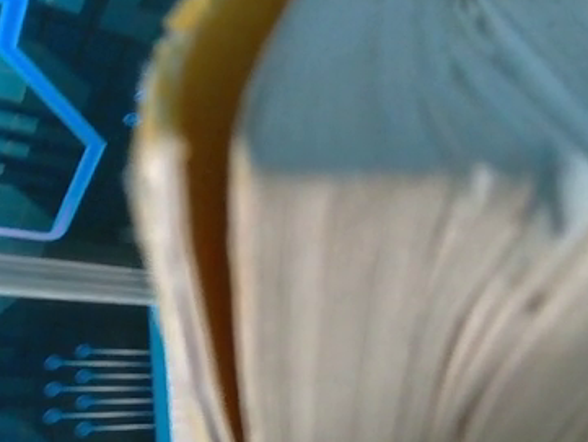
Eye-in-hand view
**Question:** Estimate depth: point (x=21, y=222). Use mm. Tell me briefly.
**Answer:** Roughly 843 millimeters.

**Question:** From where the camera stands, is point (x=38, y=87) or point (x=398, y=85) closer? Tell me briefly.
**Answer:** Closer: point (x=398, y=85)

**Question:** What's the z-distance of point (x=35, y=12) from the camera? Use mm. Tell me briefly.
**Answer:** It's 582 millimeters away.

**Question:** Which of these is closer to the viewer: point (x=83, y=340) or point (x=381, y=13)? Tell me briefly.
**Answer:** Pretty sure it's point (x=381, y=13).

**Question:** Distance between point (x=336, y=341) and point (x=398, y=85) please
Use mm. Tell me briefly.
**Answer:** roughly 22 millimeters

